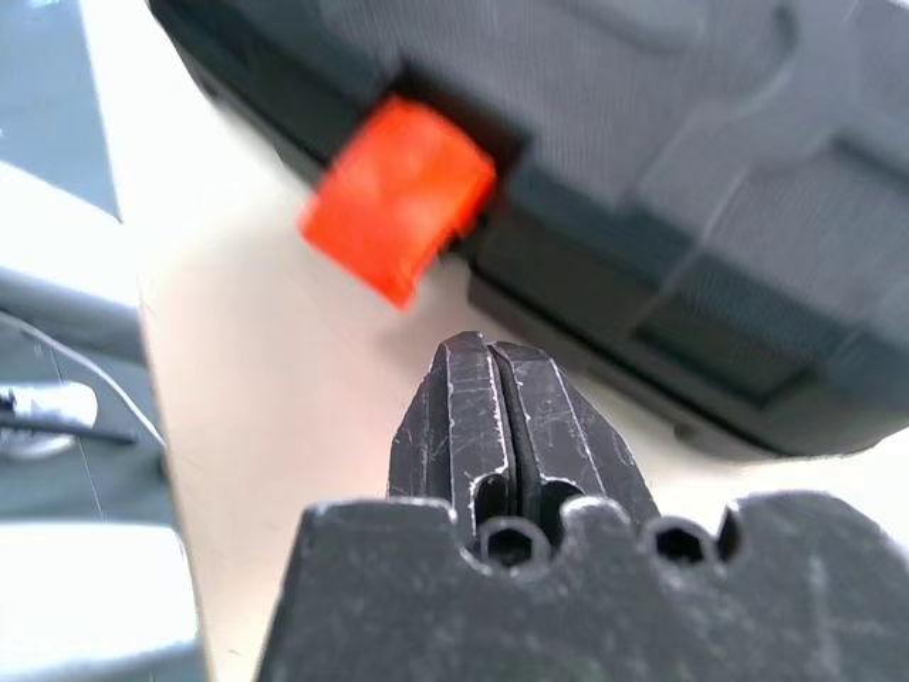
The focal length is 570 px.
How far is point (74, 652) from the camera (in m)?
0.27
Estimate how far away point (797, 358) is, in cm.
10.1
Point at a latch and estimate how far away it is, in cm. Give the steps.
Position in the image: (399, 199)
Endpoints: (347, 270), (453, 124)
Span in the image = sqrt((453 - 347)^2 + (270 - 124)^2) = 180 px
Actual span: about 3.7 cm
Depth = focal length * actual span / span in the image = 570 * 3.7 / 180 = 11.7 cm
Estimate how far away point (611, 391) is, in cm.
15.5
